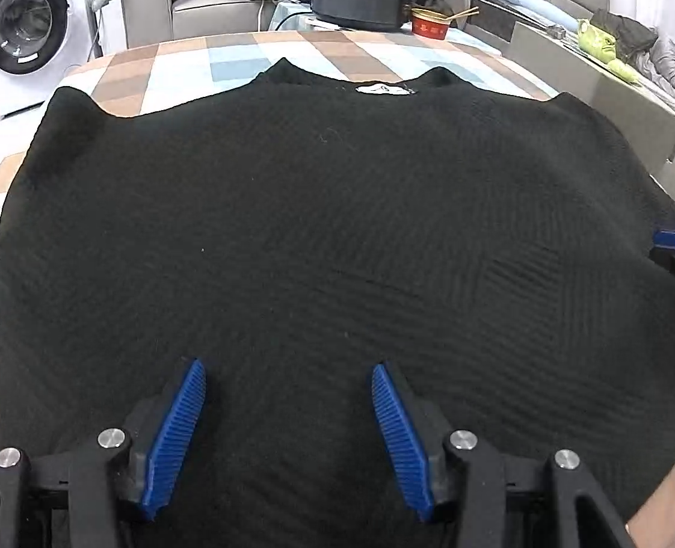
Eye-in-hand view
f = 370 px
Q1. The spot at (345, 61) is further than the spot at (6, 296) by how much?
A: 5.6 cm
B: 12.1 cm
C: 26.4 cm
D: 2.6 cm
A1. C

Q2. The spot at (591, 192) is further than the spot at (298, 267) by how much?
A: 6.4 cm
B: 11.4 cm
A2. A

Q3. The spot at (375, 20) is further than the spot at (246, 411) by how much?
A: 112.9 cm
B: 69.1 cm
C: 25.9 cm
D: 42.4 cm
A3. B

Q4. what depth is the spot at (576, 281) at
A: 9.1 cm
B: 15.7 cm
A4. B

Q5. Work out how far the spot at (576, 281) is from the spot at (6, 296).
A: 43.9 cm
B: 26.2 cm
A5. B

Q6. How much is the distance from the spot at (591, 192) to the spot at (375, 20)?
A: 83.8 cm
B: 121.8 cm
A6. A

